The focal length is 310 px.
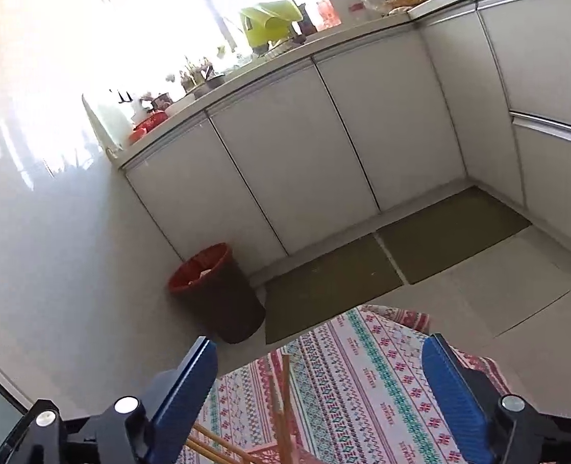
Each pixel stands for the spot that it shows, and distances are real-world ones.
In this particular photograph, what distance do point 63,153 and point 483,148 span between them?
1.36 metres

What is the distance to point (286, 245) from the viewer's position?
4.058 ft

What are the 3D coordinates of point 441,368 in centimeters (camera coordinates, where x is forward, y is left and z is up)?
(8.5, -4.9, -4.4)

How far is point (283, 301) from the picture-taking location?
1.17 meters

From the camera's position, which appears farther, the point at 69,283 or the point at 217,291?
the point at 217,291

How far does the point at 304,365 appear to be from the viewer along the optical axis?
49.5cm

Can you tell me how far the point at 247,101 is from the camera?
0.99 meters

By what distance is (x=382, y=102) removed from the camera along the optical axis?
3.268 ft

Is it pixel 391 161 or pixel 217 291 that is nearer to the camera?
pixel 217 291

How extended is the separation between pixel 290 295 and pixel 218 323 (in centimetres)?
29.3

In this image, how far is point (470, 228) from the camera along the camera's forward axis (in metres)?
0.96

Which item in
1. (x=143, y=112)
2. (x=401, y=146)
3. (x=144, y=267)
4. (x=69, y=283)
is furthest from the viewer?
(x=143, y=112)

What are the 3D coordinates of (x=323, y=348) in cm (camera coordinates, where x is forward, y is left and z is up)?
(50.6, -6.2, -19.7)

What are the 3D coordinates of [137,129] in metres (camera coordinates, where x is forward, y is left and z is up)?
(1.134, 0.609, 0.423)

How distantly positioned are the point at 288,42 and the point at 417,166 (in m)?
0.82

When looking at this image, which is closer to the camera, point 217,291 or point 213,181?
point 217,291

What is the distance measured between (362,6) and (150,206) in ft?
4.45

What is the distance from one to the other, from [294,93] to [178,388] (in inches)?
40.98

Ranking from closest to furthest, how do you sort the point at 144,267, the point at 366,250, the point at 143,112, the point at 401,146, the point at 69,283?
the point at 69,283 < the point at 144,267 < the point at 401,146 < the point at 366,250 < the point at 143,112

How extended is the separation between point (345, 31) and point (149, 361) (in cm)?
119.1

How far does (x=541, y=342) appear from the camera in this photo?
503mm

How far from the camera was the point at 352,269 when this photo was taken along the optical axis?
1115mm

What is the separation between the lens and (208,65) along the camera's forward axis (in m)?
1.45
